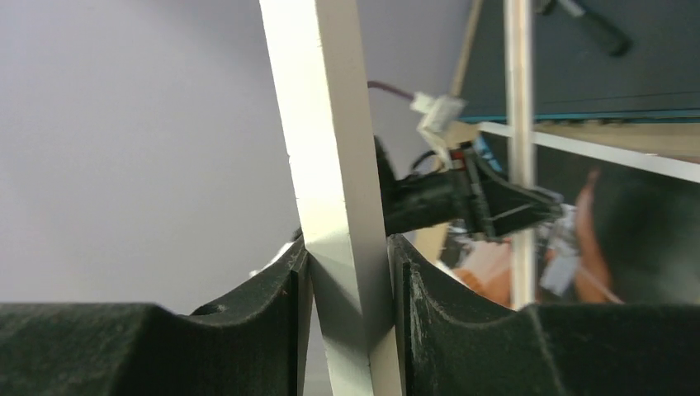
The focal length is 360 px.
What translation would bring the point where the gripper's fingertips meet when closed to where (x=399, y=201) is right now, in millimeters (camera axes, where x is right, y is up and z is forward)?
(48, 18, 248)

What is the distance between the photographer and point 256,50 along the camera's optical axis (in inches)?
27.57

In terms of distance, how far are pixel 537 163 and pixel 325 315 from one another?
19.42 inches

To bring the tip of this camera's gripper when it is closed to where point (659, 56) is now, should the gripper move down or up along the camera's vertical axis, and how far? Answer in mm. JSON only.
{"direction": "up", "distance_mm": 163}

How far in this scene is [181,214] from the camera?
72.6 centimetres

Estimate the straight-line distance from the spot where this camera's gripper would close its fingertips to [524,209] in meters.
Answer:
0.282

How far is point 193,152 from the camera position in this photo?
708 millimetres

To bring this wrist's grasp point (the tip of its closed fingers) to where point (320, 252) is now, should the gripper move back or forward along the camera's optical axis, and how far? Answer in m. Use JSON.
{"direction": "back", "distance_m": 0.026}

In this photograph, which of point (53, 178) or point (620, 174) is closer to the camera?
point (620, 174)

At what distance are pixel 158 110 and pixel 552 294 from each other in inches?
28.72

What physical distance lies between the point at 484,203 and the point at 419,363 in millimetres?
310

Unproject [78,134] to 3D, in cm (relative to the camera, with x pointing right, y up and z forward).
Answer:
(-50.7, 12.6, 64.4)

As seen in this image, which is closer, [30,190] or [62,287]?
[30,190]

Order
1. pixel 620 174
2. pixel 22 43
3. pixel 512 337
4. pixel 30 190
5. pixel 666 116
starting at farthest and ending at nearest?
pixel 30 190
pixel 22 43
pixel 620 174
pixel 666 116
pixel 512 337

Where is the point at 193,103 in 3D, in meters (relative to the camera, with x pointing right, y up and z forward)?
(-0.315, 0.195, 0.689)

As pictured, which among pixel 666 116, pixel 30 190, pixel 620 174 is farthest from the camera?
pixel 30 190

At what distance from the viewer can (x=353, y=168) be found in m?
0.116

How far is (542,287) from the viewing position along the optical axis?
1.592ft

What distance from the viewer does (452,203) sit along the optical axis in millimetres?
383

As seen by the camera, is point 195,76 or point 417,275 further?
point 195,76

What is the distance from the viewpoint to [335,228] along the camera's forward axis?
0.119m

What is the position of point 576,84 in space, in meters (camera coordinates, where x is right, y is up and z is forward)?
(0.272, 0.148, 0.439)

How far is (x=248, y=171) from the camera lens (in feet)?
2.446

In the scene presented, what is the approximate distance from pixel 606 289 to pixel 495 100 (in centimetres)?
32.1

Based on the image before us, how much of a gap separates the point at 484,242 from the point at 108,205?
0.702 metres

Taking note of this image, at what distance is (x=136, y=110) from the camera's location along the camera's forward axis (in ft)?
2.175

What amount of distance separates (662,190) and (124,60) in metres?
0.824
